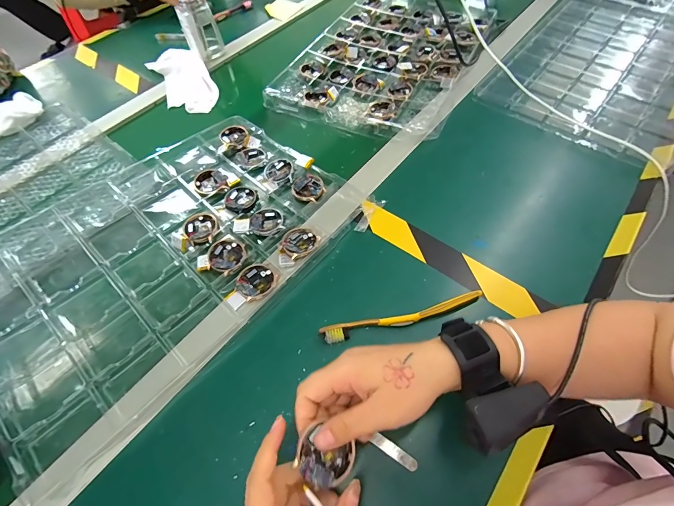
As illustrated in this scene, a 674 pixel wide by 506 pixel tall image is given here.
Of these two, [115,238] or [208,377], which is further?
[115,238]

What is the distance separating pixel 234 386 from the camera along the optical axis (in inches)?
13.60

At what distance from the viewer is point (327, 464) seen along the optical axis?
25.6 centimetres

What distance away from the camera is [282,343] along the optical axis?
365 mm

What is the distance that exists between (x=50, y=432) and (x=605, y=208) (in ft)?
2.221

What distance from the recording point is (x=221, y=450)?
0.320 m

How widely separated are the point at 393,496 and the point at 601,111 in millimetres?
605

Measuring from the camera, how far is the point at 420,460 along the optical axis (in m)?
0.307

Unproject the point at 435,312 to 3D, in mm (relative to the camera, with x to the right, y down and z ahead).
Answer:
(106, 64, 367)

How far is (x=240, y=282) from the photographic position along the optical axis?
1.295 feet

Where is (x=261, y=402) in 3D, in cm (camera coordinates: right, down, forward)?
(-7.4, 14.7, 33.9)

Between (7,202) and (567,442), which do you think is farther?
(7,202)

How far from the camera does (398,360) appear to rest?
0.845 feet

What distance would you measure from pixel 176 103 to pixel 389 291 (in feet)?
1.710

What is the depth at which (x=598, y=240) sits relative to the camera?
0.413 metres

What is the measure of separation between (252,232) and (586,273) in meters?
0.404

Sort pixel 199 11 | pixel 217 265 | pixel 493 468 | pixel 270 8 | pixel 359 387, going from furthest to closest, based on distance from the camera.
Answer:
pixel 270 8 > pixel 199 11 > pixel 217 265 > pixel 493 468 > pixel 359 387

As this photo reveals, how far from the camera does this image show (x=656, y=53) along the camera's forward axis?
0.580m

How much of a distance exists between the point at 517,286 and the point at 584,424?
0.170 m

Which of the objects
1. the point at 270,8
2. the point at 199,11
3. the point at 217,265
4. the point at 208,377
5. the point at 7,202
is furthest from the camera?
the point at 270,8

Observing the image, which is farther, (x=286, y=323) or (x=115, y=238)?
(x=115, y=238)

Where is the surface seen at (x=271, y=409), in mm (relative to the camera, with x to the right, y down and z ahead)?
(-64, 153, 337)

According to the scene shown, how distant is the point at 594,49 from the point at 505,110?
0.765 ft
